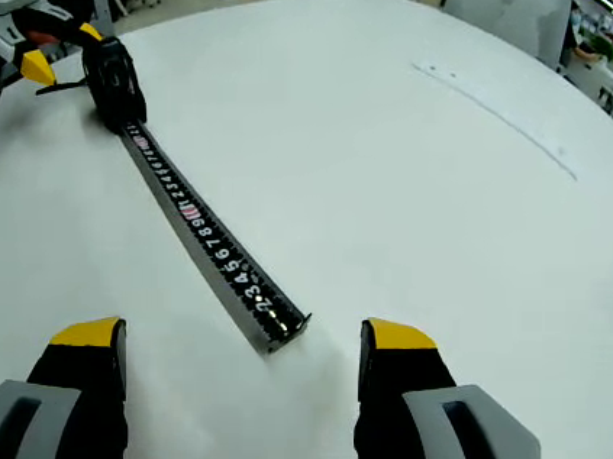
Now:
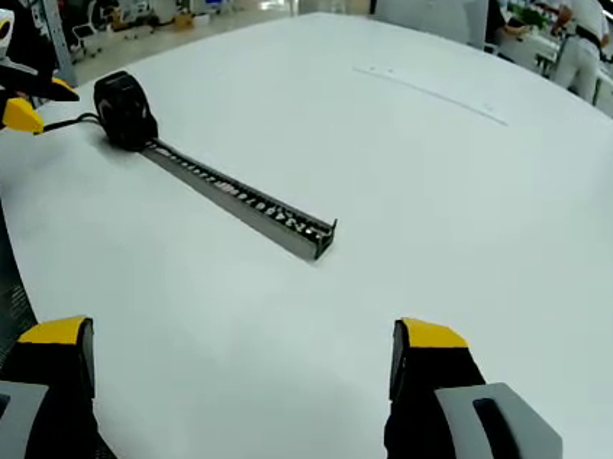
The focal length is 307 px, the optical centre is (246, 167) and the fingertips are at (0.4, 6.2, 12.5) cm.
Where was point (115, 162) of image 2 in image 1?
[90, 140]
